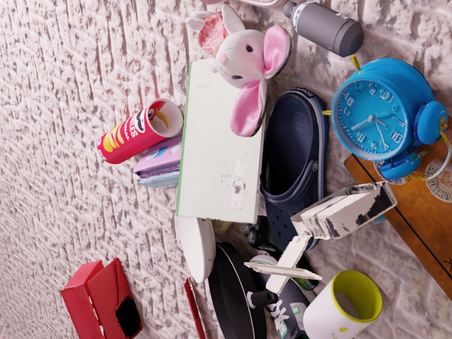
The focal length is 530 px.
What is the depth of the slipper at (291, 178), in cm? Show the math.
Edges: (291, 89), (284, 249)
Real span across the line of sight ≈ 22.9 cm
Apparent span = √((291 - 284)² + (249 - 89)²) = 160 px
Distance = focal length · real span / apparent span = 530 · 22.9 / 160 = 75.9 cm
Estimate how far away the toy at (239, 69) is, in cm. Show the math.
Edges: (197, 11), (250, 136)
Real span across the line of sight ≈ 18.5 cm
Apparent span = √((250 - 197)² + (136 - 11)²) = 136 px
Distance = focal length · real span / apparent span = 530 · 18.5 / 136 = 72.1 cm
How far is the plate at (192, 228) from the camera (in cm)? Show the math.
Edges: (178, 185), (208, 276)
Real span across the line of sight ≈ 17.3 cm
Apparent span = √((208 - 178)² + (276 - 185)²) = 96 px
Distance = focal length · real span / apparent span = 530 · 17.3 / 96 = 95.5 cm
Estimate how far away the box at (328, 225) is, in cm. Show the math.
Edges: (272, 293), (386, 181)
Real span across the line of sight ≈ 19.8 cm
Apparent span = √((386 - 272)² + (293 - 181)²) = 160 px
Distance = focal length · real span / apparent span = 530 · 19.8 / 160 = 65.6 cm
